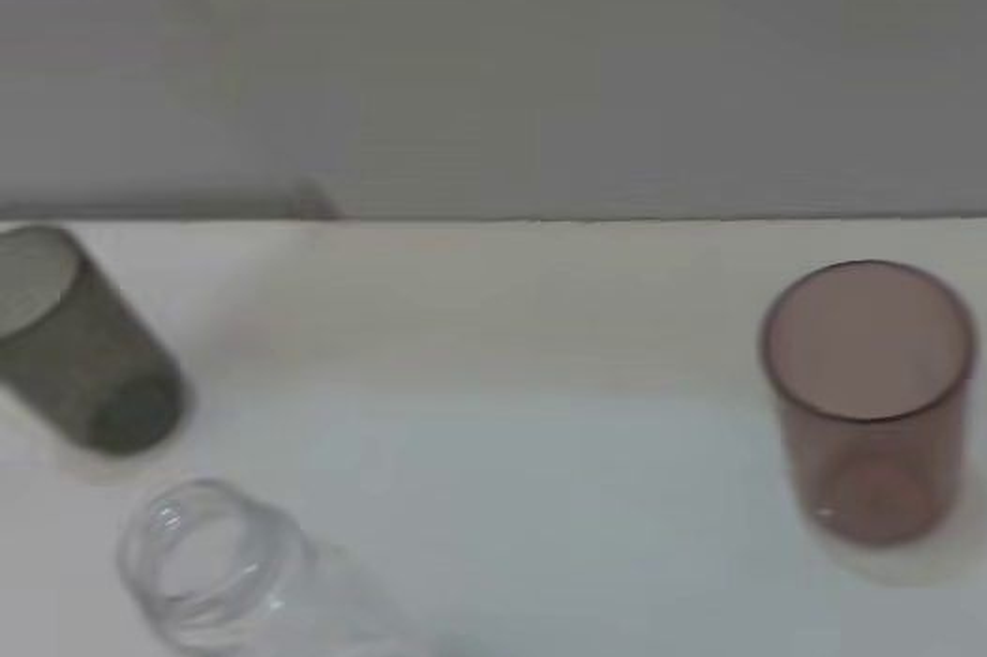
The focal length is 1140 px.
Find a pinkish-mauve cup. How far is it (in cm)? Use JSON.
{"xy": [867, 404], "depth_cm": 45.2}
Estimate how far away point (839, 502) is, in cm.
43.0
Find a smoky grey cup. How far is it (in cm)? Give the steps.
Position in the image: (85, 348)
Endpoints: (14, 392), (124, 302)
Size in pixels = √((124 − 14)² + (392 − 302)²) = 142 px
True size ≈ 6.1 cm
Distance = focal length × true size ÷ size in pixels = 1140 × 6.1 ÷ 142 = 49.0 cm
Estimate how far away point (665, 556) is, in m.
0.47
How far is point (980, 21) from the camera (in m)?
0.47
